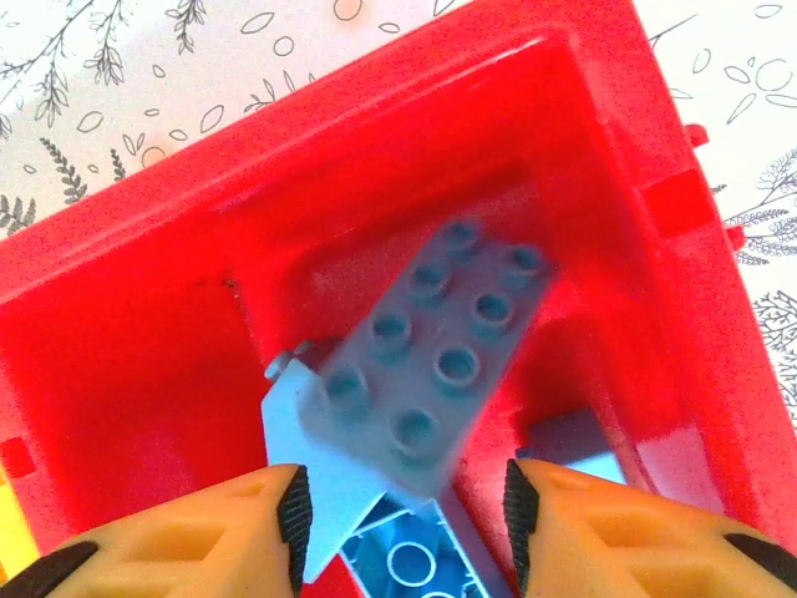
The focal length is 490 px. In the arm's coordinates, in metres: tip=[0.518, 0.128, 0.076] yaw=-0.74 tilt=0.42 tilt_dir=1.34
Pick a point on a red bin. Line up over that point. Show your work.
Red bin: pixel (186, 324)
Spot straight below the gripper: (444, 403)
Error right in the image: about -0.065 m
Error up in the image: about 0.026 m
Image right, in the arm's axes = (cos(yaw), sin(yaw)) = (cos(-0.74), sin(-0.74)) = (0.738, -0.674)
Image up, in the arm's axes = (-sin(yaw), cos(yaw)) = (0.674, 0.738)
Move = error right * image right + error up * image up = -0.065 * (0.738, -0.674) + 0.026 * (0.674, 0.738) = (-0.030, 0.063) m
New position = tip + move = (0.518, 0.128) + (-0.030, 0.063) = (0.488, 0.191) m
Length of the move = sqrt((-0.030)^2 + 0.063^2) = 0.070 m
Lined up to begin with (within 0.02 m)? 0.070 >= 0.02, so no
